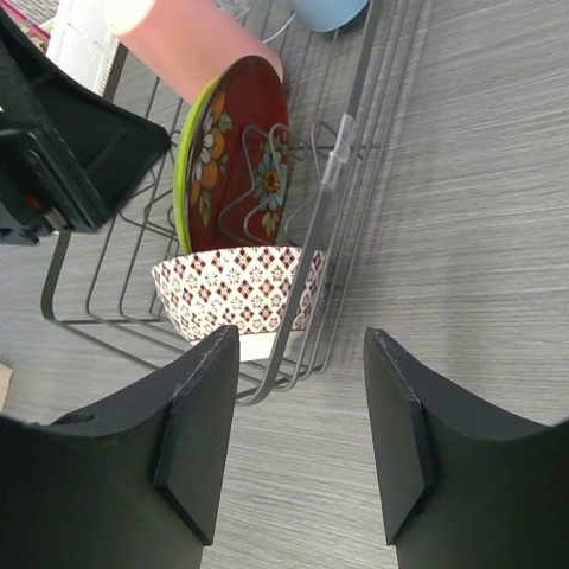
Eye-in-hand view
**Question:** Is my end effector aligned on the light blue cup at (327, 18) inside 19 mm?
[A] No
[B] Yes
**Answer:** [A]

**Question:** Is the fingertip distance to the plate at (238, 189) shorter than 80 mm?
[A] Yes
[B] No
**Answer:** [B]

**Question:** Estimate how far the pink cup at (185, 40) sits to the left or right of the gripper tips.
[A] right 88 mm
[B] left 88 mm
**Answer:** [B]

**Question:** the patterned white bowl at (238, 287) less than 300 mm from the end effector fingertips
[A] No
[B] Yes
**Answer:** [B]

**Question:** How far forward must the end effector still travel before its fingertips draw level with the pink cup at (185, 40)?
[A] 270 mm
[B] 394 mm
[C] 185 mm
**Answer:** [A]

**Question:** Along the gripper's axis, how far is the light blue cup at (327, 18) ahead of the jaws?
[A] 329 mm
[B] 152 mm
[C] 70 mm
**Answer:** [A]

